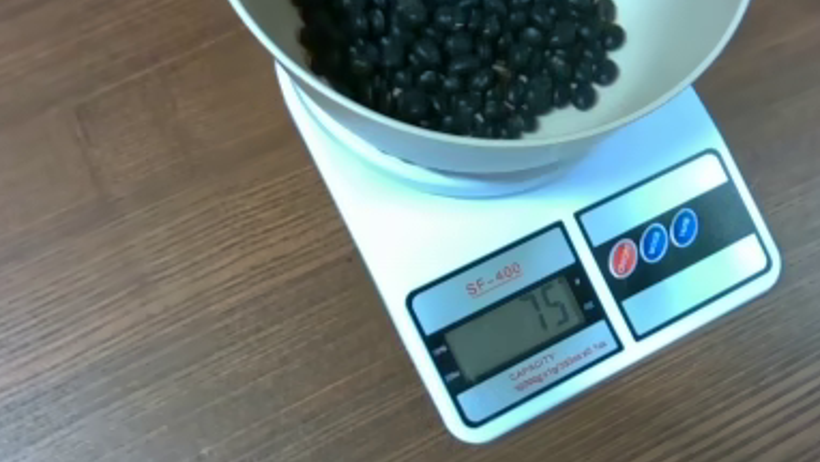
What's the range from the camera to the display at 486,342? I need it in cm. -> About 26.0 centimetres
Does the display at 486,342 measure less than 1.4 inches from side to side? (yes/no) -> Yes
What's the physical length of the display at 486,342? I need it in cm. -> About 5.1 centimetres
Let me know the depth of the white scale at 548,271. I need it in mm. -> About 266 millimetres
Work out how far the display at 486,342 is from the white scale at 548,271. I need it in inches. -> About 1.4 inches
